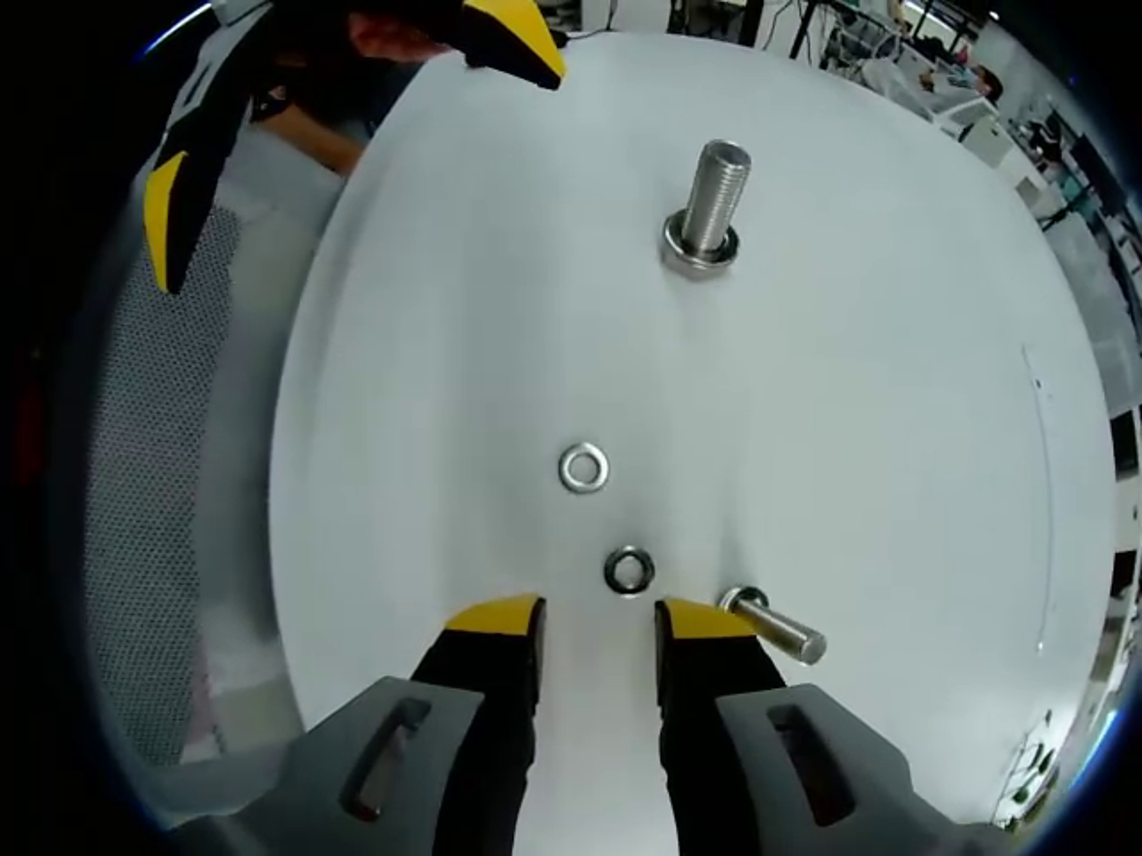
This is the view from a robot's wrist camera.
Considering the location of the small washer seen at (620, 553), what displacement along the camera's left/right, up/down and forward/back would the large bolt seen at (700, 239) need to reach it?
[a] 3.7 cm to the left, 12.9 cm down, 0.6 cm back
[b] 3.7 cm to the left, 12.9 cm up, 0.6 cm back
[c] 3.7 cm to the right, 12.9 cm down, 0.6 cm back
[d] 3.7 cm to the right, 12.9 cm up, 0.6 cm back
a
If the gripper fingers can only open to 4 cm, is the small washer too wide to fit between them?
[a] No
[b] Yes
a
